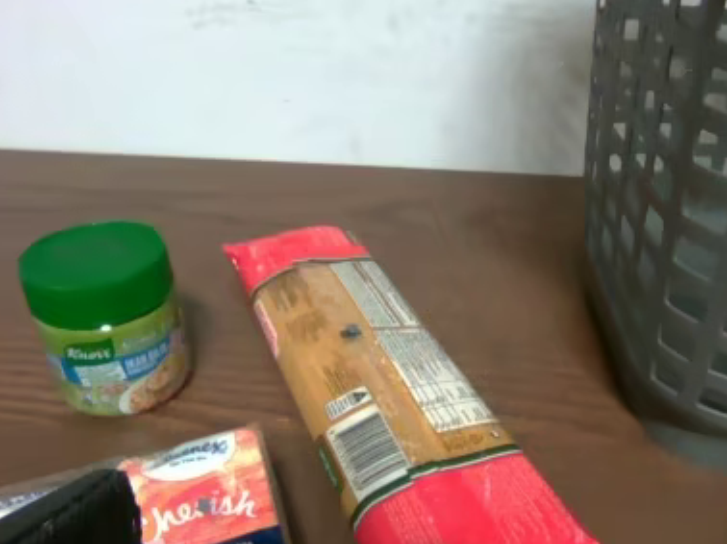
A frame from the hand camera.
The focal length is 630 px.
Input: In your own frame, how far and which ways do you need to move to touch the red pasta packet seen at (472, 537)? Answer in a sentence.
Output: That's 1.5cm right, 12.1cm down and 10.3cm forward.
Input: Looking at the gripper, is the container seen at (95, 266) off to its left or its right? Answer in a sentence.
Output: It's left for the container seen at (95, 266).
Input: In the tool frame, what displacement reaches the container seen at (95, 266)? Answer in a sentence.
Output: The gripper should go 15.9cm left, 4.7cm down and 19.4cm forward.
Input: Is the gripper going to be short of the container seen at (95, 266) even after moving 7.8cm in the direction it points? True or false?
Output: true
